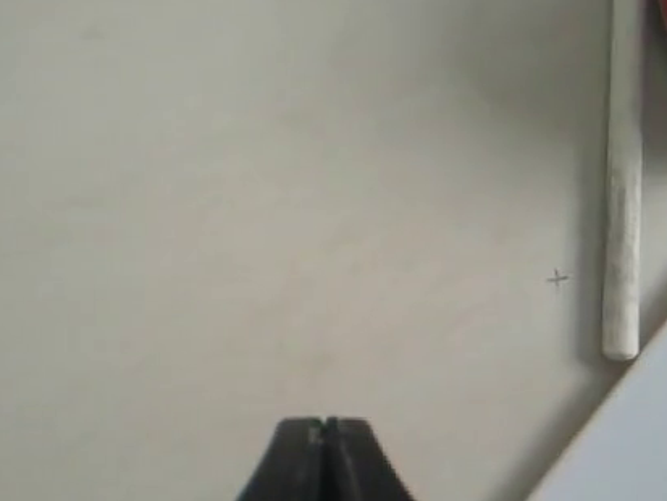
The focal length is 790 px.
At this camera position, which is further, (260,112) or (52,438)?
(260,112)

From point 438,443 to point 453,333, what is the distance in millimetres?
46

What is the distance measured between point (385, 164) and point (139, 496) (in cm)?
16.7

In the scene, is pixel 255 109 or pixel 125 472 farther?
pixel 255 109

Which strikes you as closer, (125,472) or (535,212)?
(125,472)

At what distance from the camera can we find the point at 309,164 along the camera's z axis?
333 mm

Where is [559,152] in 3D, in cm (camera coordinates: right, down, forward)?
(10.0, -4.3, 35.6)

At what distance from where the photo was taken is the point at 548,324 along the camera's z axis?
0.346 metres

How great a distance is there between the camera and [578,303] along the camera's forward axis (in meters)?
0.350

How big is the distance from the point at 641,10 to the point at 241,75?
0.613ft

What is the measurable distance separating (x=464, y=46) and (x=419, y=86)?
2.8 cm

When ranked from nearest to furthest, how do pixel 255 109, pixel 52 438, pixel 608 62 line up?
1. pixel 52 438
2. pixel 255 109
3. pixel 608 62

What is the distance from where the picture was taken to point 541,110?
1.169 feet

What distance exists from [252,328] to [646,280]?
0.177 m

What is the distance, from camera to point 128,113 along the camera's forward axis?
0.321 metres

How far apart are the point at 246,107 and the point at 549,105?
0.135m

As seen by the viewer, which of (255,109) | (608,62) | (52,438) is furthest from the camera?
(608,62)

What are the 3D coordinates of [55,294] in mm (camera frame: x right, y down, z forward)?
(-108, 17, 307)

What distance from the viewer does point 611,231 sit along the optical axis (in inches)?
13.93

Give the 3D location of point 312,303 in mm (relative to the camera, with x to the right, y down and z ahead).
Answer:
(-9, 22, 327)

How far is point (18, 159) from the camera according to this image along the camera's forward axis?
0.311m

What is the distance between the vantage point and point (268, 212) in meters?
0.327

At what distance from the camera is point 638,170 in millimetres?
359
